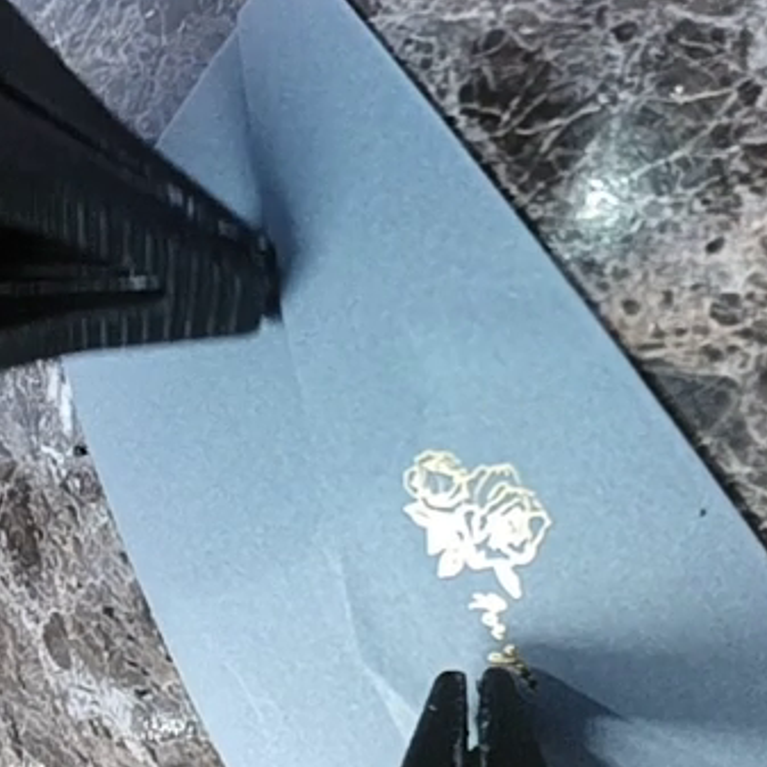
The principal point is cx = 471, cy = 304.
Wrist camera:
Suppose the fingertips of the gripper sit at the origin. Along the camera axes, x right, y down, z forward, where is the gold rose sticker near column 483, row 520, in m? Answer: (0.001, -0.024, 0.006)
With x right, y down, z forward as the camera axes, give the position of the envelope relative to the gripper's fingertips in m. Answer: (-0.014, -0.024, 0.016)
